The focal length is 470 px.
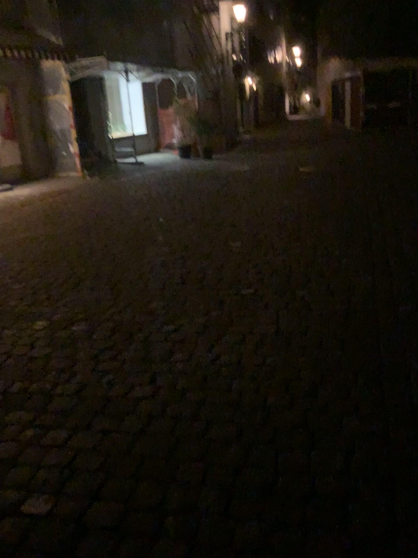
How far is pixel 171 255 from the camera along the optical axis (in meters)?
4.58

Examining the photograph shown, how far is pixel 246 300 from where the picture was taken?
11.0ft

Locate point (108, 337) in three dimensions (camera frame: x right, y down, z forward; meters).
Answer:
(-0.65, 0.43, 3.06)

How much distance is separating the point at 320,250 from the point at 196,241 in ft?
4.46

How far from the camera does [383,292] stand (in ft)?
10.5

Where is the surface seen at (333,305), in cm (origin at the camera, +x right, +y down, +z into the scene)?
(84, 22, 312)

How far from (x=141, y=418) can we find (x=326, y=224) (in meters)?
3.36

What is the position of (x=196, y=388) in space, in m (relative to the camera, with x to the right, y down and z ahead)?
(-0.06, 0.60, 2.42)

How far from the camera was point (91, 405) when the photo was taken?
2387 mm

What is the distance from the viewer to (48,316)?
3.52 m

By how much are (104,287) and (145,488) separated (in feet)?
7.64

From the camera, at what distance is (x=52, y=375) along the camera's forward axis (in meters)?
2.72

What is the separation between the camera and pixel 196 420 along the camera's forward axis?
217cm

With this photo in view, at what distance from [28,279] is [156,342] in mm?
2039

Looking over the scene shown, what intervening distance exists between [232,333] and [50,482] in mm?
1377

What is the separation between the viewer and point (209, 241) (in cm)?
485

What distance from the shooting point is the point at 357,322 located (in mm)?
2854
